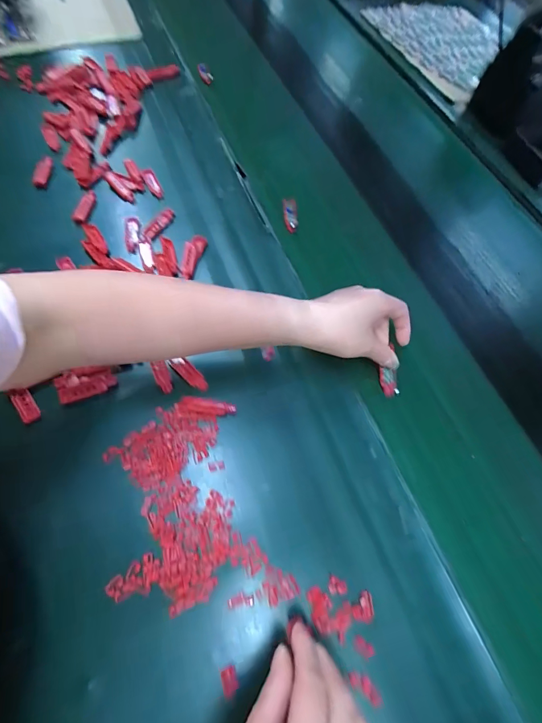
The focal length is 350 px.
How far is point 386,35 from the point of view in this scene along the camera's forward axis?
29.19 inches

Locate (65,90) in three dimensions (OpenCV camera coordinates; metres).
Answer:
(-0.334, -0.442, 0.574)

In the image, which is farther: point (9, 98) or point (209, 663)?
point (9, 98)

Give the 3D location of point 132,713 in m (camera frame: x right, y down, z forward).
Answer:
(-0.104, 0.263, 0.264)

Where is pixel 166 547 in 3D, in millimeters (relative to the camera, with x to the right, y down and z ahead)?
(-88, 157, 298)

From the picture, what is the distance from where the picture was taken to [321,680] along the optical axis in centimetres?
21.6

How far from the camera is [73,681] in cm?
26.5

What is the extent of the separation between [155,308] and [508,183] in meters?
0.690

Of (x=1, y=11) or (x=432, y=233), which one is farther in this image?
(x=432, y=233)

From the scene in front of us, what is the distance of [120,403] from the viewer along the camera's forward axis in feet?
1.191

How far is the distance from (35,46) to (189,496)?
0.844 metres

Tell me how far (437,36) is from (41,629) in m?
1.198

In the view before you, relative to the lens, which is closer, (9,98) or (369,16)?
(9,98)

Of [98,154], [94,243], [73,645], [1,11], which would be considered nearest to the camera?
[73,645]

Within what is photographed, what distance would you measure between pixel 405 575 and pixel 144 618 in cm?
22.6

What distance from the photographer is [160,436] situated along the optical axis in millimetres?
339

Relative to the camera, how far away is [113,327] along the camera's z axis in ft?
0.883

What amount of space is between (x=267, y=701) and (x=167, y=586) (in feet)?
0.363

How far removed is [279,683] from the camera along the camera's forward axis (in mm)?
226

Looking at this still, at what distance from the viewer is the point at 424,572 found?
30.6 cm

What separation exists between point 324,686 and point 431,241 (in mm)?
1050

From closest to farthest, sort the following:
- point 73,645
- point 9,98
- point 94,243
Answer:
point 73,645 → point 94,243 → point 9,98

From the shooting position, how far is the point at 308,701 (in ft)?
0.672
